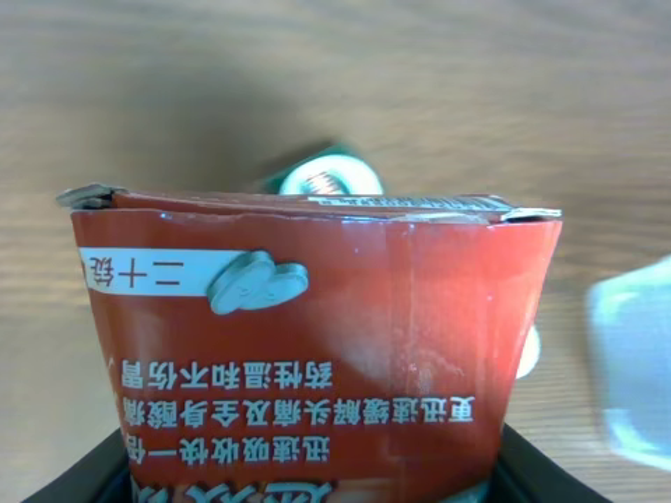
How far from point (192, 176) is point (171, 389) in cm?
26.8

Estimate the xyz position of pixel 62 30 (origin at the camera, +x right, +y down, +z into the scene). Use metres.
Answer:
(-0.203, -0.165, 0.320)

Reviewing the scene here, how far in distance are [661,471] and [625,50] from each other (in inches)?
12.98

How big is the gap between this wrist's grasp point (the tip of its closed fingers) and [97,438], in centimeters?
21.7

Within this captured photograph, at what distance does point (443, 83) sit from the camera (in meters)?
0.364

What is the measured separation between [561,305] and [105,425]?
0.307m

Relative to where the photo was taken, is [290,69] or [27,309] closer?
[27,309]

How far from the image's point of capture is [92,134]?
0.990 feet

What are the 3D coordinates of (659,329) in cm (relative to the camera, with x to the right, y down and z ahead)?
(22.6, 5.5, 33.5)

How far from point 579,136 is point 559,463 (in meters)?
0.242

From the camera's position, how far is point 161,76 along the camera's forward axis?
323 mm

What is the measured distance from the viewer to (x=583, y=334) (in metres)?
0.324

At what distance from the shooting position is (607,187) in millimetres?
362

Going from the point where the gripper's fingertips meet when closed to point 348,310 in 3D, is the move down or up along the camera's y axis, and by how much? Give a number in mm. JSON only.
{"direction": "up", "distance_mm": 26}

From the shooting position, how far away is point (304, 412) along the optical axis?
0.203ft

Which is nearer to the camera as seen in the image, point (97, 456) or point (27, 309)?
point (97, 456)

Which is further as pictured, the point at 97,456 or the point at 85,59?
the point at 85,59

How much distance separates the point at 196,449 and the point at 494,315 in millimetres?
45

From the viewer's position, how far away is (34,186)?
28.5 centimetres

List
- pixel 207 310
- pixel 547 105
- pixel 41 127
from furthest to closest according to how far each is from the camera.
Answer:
pixel 547 105
pixel 41 127
pixel 207 310

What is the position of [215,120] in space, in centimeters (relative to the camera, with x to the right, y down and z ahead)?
(-8.6, -9.4, 32.1)

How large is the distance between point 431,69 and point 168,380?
360 mm

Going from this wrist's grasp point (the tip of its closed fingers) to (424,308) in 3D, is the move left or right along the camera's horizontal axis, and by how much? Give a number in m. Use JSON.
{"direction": "right", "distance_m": 0.020}

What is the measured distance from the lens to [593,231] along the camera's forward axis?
349 mm

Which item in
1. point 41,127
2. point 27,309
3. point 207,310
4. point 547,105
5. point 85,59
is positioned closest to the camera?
point 207,310

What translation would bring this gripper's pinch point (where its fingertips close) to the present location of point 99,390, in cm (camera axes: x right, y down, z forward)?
(-13.2, 4.9, 16.4)

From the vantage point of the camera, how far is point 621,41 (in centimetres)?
40.7
